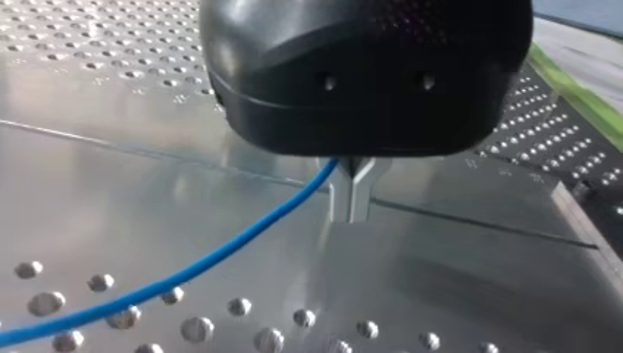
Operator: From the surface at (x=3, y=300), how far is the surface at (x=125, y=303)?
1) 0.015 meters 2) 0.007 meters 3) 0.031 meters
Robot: 3)
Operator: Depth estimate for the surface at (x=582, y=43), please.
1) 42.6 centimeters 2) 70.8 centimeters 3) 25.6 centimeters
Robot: 2)
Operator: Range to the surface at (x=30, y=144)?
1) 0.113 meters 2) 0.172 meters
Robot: 2)
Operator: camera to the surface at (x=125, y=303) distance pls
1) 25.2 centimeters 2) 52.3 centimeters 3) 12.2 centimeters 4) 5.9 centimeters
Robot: 3)
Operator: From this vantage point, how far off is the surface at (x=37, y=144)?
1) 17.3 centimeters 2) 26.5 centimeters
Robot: 1)
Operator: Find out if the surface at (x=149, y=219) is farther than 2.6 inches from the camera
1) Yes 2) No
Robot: 1)
